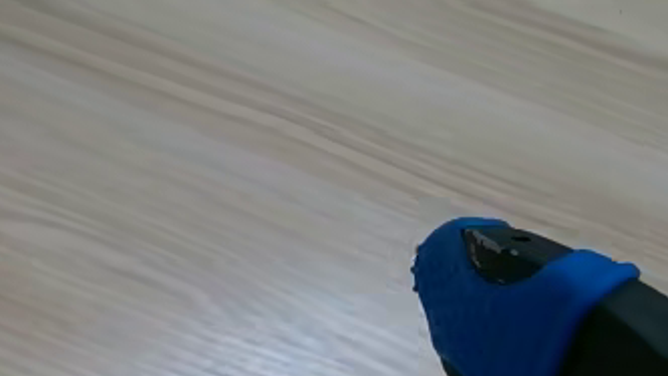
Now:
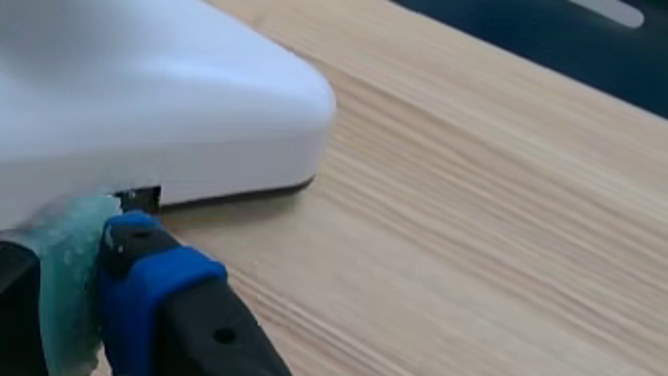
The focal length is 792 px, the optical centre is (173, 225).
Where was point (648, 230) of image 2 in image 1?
out of view
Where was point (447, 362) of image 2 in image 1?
[150, 14]
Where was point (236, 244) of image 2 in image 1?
out of view
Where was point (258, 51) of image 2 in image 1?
out of view
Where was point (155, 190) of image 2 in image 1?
out of view
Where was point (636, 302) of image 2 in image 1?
out of view
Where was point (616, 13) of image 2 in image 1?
out of view
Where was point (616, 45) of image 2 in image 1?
out of view
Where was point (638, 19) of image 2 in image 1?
out of view
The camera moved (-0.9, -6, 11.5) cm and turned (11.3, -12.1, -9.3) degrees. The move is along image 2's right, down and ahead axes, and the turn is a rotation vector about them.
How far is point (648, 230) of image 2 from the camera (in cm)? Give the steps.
Match in image 1: out of view, so can't triangulate
Depth ≈ 28.8 cm
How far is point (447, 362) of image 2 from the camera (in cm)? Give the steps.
Match in image 1: (150, 14)
Lens distortion: small
Without the rotation = (150, 14) rotated by (-11.3, 12.1, 9.3) degrees = (338, 185)
Disparity in y = 185 − 362 = -177 px
Pixels from centre = 185 − 225 = -40 px
Depth = (focal length × move down − pixels from centre × move ahead) / disparity = (792 × (-6) − (-40) × 11.5) / (-177) = (-4752 − (-460)) / (-177) = -4292 / (-177) = 24.2 cm
